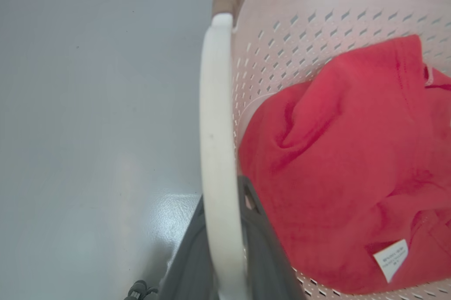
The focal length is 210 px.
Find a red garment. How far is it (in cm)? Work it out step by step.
Position in the image: (360, 166)
Opposite edges: (334, 58), (388, 290)
Span in pixels = sqrt((388 - 334)**2 + (290 - 58)**2) = 238 px
True span ~ 16.8 cm
Distance = focal length * true span / span in pixels = 210 * 16.8 / 238 = 14.8 cm
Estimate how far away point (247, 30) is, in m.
0.118
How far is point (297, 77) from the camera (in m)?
0.168
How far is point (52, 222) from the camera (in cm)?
28.9
